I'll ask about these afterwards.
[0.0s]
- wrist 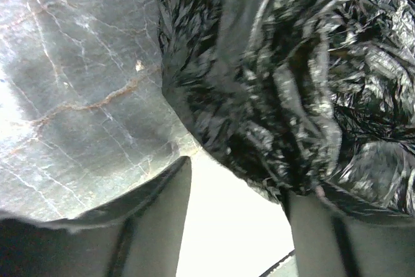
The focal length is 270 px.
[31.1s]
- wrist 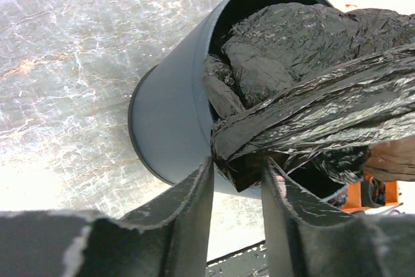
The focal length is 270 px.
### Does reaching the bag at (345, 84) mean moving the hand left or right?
right

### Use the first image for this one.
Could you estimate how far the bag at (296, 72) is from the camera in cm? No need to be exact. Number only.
9

